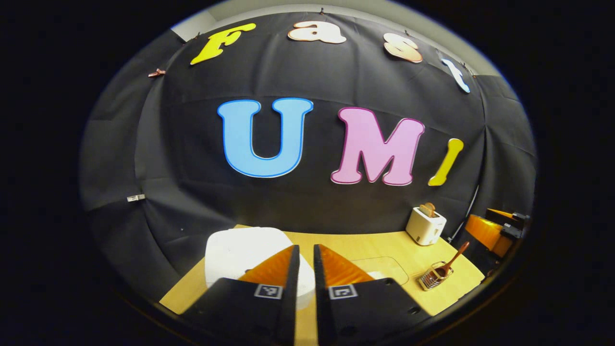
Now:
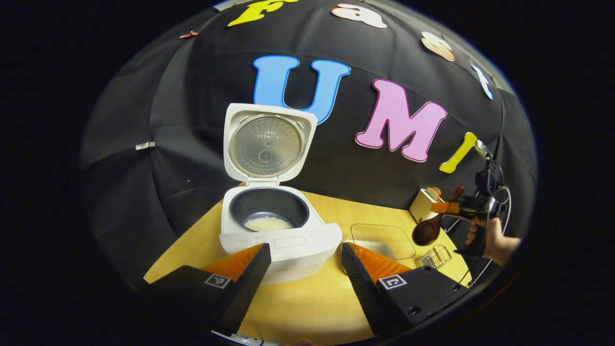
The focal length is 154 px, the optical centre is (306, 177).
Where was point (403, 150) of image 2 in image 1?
[384, 178]
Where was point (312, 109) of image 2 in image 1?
[282, 156]
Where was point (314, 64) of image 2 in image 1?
[275, 105]
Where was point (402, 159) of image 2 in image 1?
[386, 187]
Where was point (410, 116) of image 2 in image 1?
[385, 141]
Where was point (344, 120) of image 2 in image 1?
[316, 161]
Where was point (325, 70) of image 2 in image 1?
[288, 111]
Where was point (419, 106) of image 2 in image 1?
[393, 128]
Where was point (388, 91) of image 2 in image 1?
[356, 120]
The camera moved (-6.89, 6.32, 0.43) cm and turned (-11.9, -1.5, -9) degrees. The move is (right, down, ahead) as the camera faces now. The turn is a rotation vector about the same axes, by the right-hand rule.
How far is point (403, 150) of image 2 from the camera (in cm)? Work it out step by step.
Match in image 1: (384, 178)
Lens distortion: too large to triangulate
Estimated depth ~ 53.1 cm
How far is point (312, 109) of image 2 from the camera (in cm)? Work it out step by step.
Match in image 1: (282, 156)
Lens distortion: too large to triangulate
Estimated depth ~ 48.9 cm
